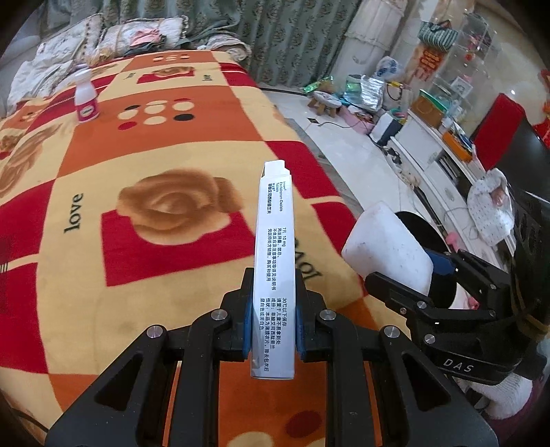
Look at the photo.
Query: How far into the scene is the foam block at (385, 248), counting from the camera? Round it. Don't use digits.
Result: Thirteen centimetres
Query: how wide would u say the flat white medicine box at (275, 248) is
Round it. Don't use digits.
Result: Two centimetres
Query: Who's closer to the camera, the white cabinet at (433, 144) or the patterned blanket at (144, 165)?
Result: The patterned blanket
